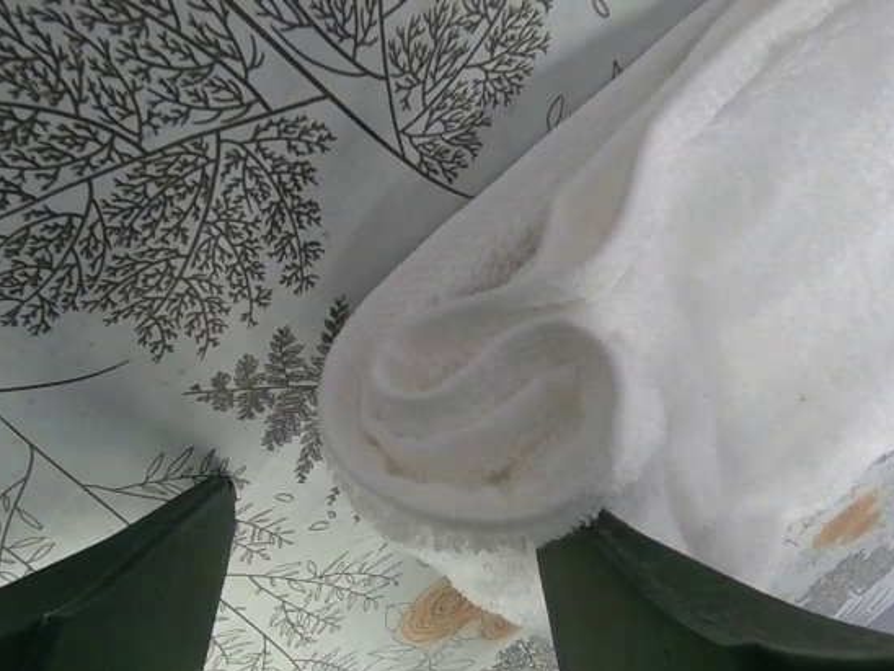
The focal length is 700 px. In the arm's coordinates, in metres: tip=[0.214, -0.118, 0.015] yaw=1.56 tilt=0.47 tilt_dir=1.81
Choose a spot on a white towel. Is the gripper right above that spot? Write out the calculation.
White towel: pixel (767, 260)
Spot straight below the gripper: (380, 490)
Error right in the picture ~ 0.098 m
Error up in the picture ~ 0.030 m
Picture right, in the arm's axes = (cos(yaw), sin(yaw)) = (cos(1.56), sin(1.56)) = (0.011, 1.000)
Picture up, in the arm's axes = (-sin(yaw), cos(yaw)) = (-1.000, 0.011)
Move = error right * picture right + error up * picture up = 0.098 * (0.011, 1.000) + 0.030 * (-1.000, 0.011) = (-0.029, 0.098) m
New position = tip + move = (0.214, -0.118) + (-0.029, 0.098) = (0.185, -0.020) m
Distance to move = sqrt((-0.029)**2 + 0.098**2) = 0.102 m
Lined up (within 0.02 m)? 0.102 >= 0.02, so no
